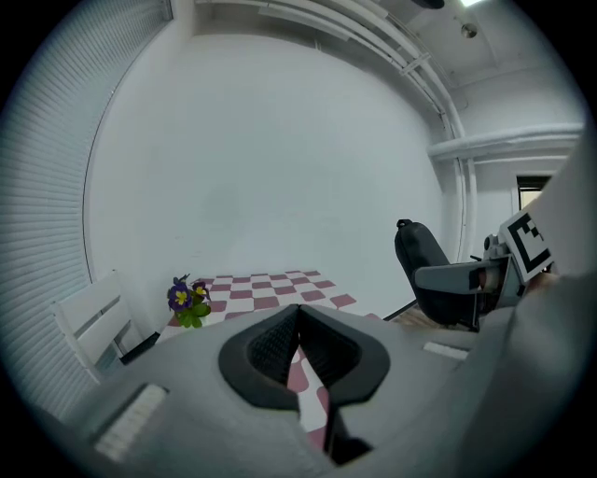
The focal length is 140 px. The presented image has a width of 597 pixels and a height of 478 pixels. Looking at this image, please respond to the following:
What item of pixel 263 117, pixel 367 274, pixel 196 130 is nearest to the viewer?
pixel 196 130

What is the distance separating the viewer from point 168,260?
21.57 inches

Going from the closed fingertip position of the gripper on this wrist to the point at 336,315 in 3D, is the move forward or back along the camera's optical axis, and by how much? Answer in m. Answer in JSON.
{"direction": "back", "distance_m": 0.024}

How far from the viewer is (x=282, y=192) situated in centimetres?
70.9

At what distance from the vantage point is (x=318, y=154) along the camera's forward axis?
0.754 meters

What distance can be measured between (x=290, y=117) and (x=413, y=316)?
222.5cm

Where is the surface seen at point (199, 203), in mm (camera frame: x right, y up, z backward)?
(-468, 167, -579)

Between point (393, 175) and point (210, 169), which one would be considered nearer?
point (210, 169)

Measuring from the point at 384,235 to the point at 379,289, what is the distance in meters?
0.453

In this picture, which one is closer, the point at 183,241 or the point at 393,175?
the point at 183,241

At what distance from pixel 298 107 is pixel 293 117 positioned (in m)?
0.093

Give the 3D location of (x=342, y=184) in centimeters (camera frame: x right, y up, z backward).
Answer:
(28.1, 33.7, -82.8)

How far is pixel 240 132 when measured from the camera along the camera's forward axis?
0.595 m

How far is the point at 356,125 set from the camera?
829mm

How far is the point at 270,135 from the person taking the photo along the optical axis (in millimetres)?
650

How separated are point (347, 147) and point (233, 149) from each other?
706mm

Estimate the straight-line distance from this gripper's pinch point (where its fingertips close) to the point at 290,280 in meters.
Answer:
0.543

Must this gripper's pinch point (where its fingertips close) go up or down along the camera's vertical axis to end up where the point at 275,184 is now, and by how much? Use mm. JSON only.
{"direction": "up", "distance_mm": 331}

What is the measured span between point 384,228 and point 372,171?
0.442 metres

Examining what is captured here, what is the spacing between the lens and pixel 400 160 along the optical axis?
40.35 inches

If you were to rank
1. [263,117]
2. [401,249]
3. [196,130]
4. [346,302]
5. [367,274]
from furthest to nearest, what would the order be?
[367,274] → [263,117] → [196,130] → [346,302] → [401,249]

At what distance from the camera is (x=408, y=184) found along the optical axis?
42.60 inches

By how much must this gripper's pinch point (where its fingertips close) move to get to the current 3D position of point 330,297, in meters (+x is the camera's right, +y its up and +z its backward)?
(0.112, -0.164, -0.378)

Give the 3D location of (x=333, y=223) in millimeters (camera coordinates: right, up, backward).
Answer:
(214, 88, -829)

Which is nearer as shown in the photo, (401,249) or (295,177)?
(401,249)

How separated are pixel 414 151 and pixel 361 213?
1145 millimetres

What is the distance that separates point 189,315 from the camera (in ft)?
0.720
